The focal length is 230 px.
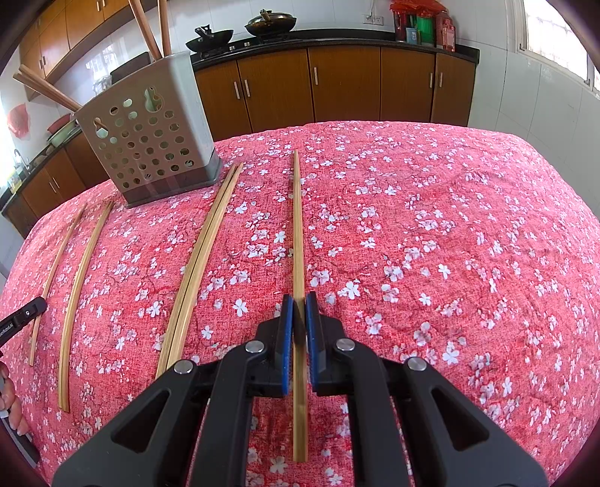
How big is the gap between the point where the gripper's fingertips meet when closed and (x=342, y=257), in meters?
0.042

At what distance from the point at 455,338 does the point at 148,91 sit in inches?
11.31

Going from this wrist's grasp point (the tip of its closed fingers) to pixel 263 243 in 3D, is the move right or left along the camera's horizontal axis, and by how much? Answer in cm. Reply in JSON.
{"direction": "left", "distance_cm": 2.7}

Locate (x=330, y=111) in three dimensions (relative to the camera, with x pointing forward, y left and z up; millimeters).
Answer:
(1209, -180, 782)

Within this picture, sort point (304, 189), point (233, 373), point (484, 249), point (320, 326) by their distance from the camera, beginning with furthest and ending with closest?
point (304, 189)
point (484, 249)
point (320, 326)
point (233, 373)

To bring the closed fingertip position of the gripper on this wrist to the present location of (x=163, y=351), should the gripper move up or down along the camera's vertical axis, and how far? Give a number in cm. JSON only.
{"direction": "down", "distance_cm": 3.0}

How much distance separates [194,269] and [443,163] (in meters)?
0.270

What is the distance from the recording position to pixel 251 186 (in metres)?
0.213

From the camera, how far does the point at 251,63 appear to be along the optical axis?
3.064ft

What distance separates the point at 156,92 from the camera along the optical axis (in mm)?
138

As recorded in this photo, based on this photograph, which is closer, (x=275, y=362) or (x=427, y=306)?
(x=275, y=362)

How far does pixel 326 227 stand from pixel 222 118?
51.90 inches

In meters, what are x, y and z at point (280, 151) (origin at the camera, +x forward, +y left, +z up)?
(0.254, 0.023, 0.107)

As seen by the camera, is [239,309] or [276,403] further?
[239,309]

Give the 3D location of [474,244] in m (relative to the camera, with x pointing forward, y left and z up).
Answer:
(0.140, -0.134, 0.000)

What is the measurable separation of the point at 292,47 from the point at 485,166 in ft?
3.869

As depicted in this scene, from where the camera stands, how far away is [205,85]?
984 millimetres

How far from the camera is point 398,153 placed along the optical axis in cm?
23.4

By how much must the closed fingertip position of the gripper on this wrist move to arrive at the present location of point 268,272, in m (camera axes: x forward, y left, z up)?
(0.018, 0.021, 0.018)

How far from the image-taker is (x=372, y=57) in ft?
3.056

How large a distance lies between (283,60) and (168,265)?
1.261m

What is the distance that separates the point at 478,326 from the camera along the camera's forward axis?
0.330 ft

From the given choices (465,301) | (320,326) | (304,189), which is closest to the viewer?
(320,326)

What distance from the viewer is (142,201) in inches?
8.85

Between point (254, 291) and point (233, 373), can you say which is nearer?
point (233, 373)

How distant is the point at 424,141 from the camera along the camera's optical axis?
255 mm

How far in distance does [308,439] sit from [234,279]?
0.107 meters
